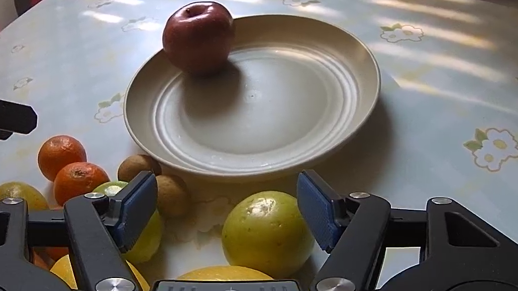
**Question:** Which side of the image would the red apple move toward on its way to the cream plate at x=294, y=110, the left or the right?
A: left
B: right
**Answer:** B

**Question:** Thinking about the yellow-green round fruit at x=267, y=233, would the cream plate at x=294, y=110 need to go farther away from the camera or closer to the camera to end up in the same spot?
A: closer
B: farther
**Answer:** A

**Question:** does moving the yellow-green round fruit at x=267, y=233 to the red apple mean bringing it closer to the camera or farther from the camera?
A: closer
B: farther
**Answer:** B

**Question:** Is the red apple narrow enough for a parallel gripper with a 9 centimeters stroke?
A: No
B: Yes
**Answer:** B

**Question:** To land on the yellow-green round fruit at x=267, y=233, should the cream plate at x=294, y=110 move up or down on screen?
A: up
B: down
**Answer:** B

